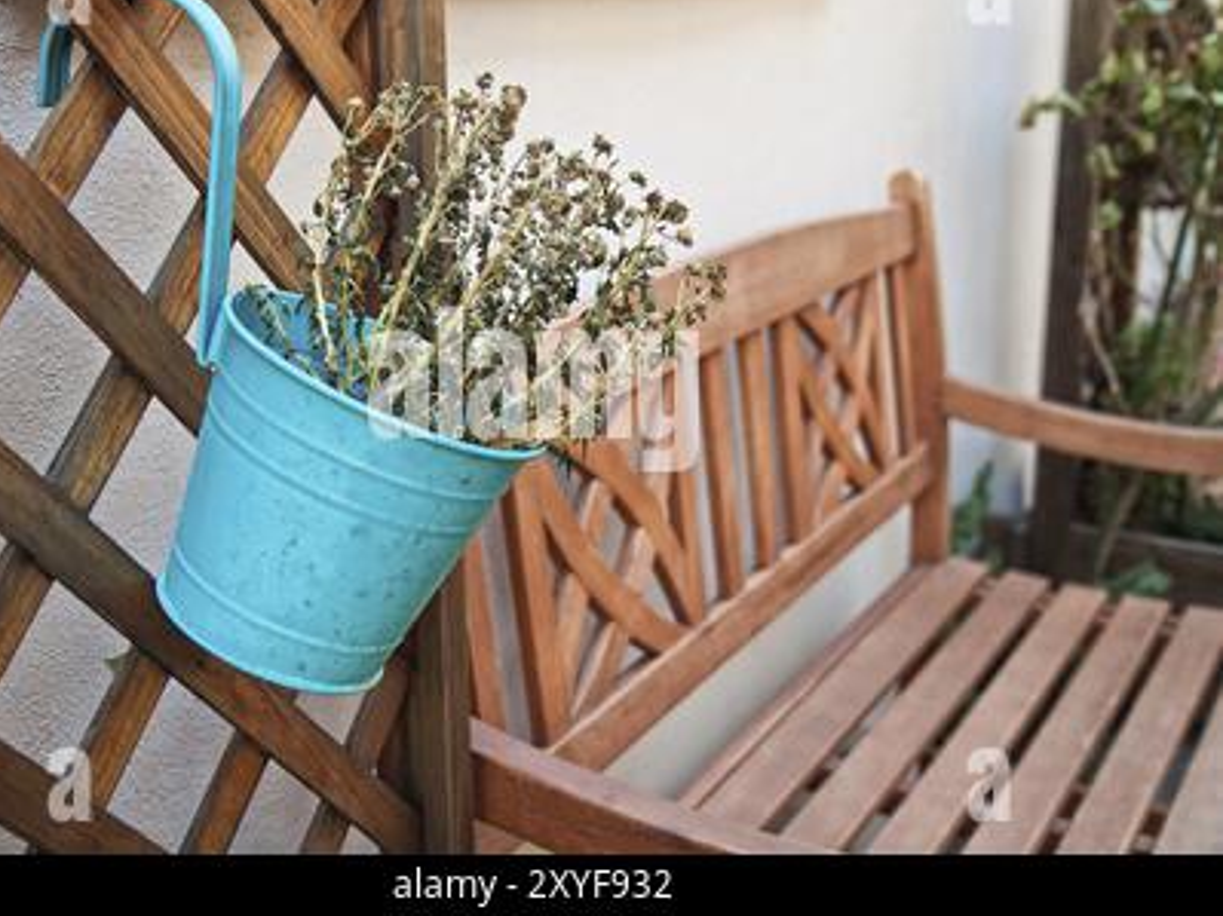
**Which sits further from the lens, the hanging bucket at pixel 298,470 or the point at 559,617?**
the point at 559,617

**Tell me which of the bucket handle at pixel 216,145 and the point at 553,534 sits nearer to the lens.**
the bucket handle at pixel 216,145

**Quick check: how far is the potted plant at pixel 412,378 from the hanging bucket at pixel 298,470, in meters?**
roughly 0.069 m

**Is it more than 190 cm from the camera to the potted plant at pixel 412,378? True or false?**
false

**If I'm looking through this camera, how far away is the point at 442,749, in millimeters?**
roughly 1385 mm

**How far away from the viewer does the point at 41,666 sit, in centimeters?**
roughly 126.8 cm

